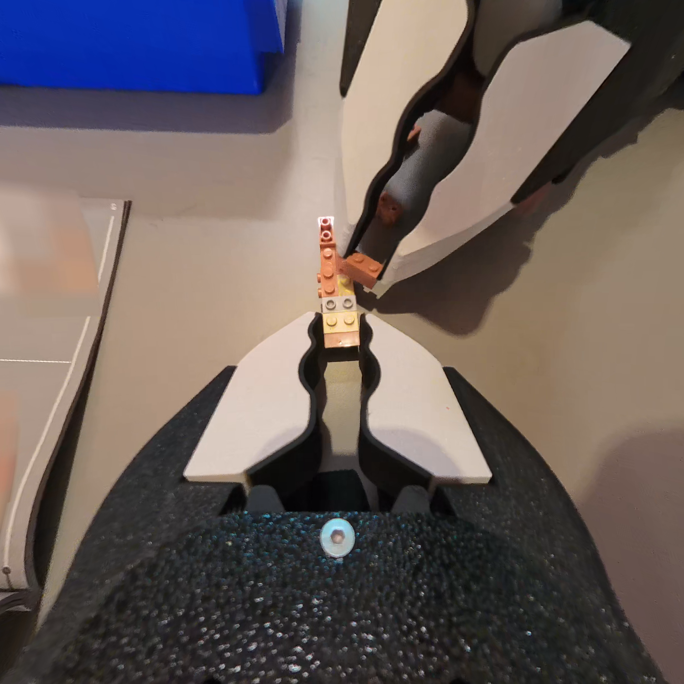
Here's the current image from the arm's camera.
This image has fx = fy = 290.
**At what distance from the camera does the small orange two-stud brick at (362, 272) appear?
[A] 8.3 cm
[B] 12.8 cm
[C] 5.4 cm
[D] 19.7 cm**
B

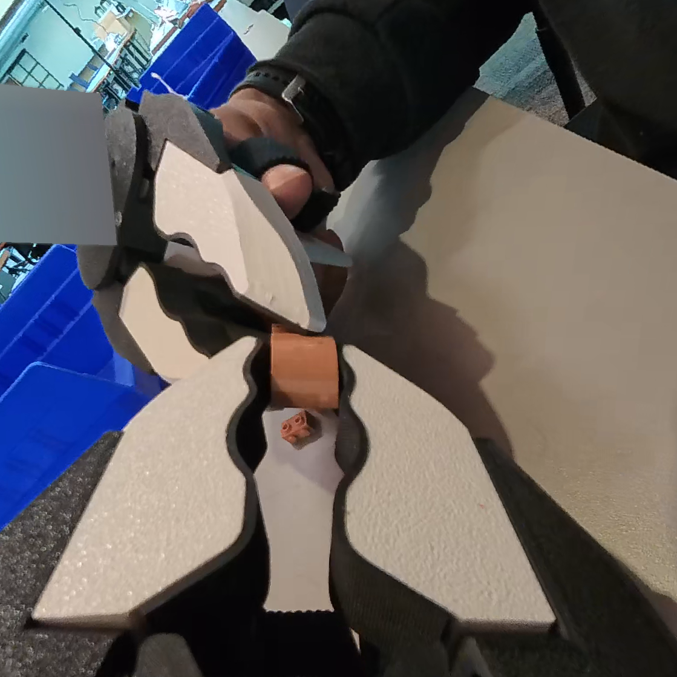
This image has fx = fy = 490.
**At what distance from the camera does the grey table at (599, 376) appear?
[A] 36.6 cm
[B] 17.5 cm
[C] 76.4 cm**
B

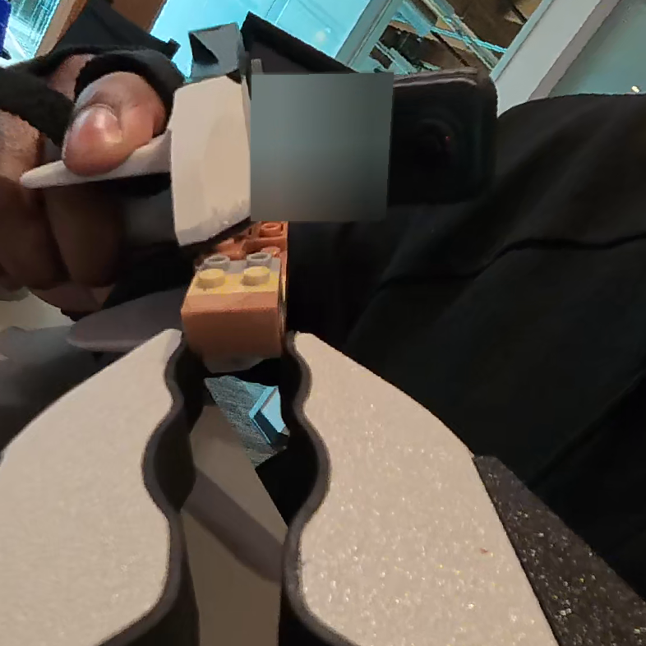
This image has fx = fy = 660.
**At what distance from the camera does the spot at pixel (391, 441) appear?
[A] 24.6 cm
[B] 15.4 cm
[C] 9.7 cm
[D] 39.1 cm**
C

